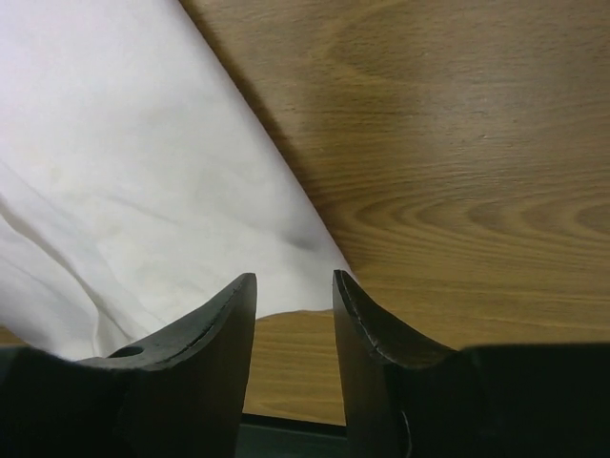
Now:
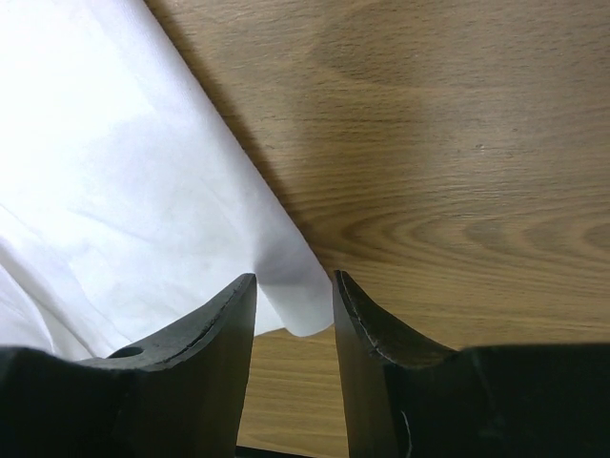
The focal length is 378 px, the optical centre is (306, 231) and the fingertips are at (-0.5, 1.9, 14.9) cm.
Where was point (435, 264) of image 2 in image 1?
[439, 244]
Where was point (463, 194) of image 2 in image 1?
[466, 179]
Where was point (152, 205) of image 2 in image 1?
[179, 189]
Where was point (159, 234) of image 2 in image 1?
[186, 216]
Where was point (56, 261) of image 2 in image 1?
[84, 243]
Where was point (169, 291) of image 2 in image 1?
[194, 270]
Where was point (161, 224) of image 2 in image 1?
[188, 207]
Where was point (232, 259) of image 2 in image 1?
[253, 240]
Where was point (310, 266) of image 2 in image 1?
[326, 246]
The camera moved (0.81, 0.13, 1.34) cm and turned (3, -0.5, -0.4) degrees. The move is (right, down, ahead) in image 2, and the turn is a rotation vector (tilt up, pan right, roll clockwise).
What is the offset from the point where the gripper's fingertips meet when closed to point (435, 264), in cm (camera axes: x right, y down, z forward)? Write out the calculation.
Match in image 1: (439, 244)
Lens distortion: small
With the camera's turn undone = (439, 244) rotated by (-3, 0.5, 0.4) degrees = (443, 265)
Disparity in x = 443 − 435 = 8 px, too small to triangulate
Depth by eye ≈ 15.5 cm
Right of the camera = (x − centre x) × depth / focal length = (435 − 306) × 15.5 / 378 = 5.3 cm
Down from the camera = (y − centre y) × depth / focal length = (264 − 231) × 15.5 / 378 = 1.4 cm
Offset = (right, down, depth) − fingertips = (5.3, 1.4, 15.5) − (-0.5, 1.9, 14.9) = (5.8, -0.5, 0.6) cm
Would the fingertips close on that exact spot? no
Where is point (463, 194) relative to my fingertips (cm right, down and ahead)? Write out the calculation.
Match in image 1: (466, 179)
Lens distortion: small
With the camera's turn undone = (466, 179) rotated by (-3, 0.5, 0.4) degrees = (469, 200)
Disparity in x = 469 − 463 = 6 px, too small to triangulate
Depth by eye ≈ 13.6 cm
Right of the camera = (x − centre x) × depth / focal length = (463 − 306) × 13.6 / 378 = 5.6 cm
Down from the camera = (y − centre y) × depth / focal length = (194 − 231) × 13.6 / 378 = -1.3 cm
Offset = (right, down, depth) − fingertips = (5.6, -1.3, 13.6) − (-0.5, 1.9, 14.9) = (6.1, -3.2, -1.3) cm
Would the fingertips close on that exact spot? no
